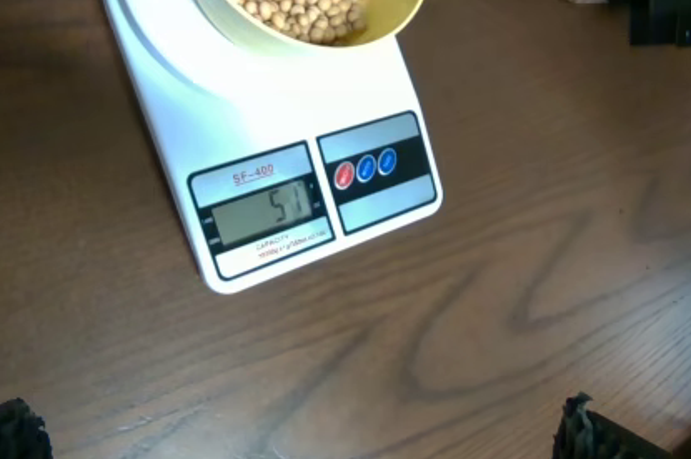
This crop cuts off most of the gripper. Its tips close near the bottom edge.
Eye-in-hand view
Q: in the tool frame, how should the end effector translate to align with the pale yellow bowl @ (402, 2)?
That's 1.8 inches to the right and 2.6 inches up.
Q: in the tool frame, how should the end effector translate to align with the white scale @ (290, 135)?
That's 0.3 inches to the left and 0.0 inches up.
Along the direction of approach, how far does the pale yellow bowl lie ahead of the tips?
The pale yellow bowl is 8.2 inches ahead.
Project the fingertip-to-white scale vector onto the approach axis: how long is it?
Roughly 8.3 inches ahead of the tips.
